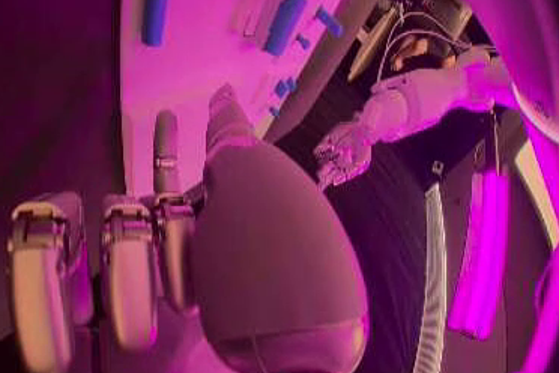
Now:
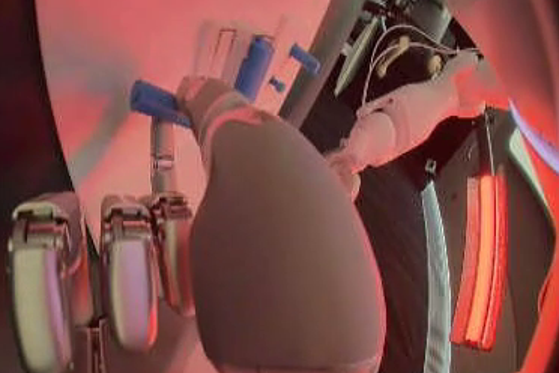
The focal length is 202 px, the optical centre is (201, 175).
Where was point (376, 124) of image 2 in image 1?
[389, 100]
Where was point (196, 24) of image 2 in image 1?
out of view
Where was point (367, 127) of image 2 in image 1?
[381, 101]
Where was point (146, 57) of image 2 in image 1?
out of view
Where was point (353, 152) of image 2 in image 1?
[367, 124]
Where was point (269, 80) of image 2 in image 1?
[296, 36]
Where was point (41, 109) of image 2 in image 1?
out of view
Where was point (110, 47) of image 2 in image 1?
out of view
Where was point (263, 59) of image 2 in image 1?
[298, 5]
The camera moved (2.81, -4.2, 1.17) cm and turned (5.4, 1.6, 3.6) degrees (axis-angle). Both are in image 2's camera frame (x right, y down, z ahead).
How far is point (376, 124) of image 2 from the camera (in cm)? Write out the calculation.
Same point in image 1: (389, 100)
Lens distortion: too large to triangulate
Depth by eye ≈ 32.1 cm
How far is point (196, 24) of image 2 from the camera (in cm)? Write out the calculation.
Same point in image 1: out of view, so can't triangulate
Depth by eye ≈ 12.9 cm
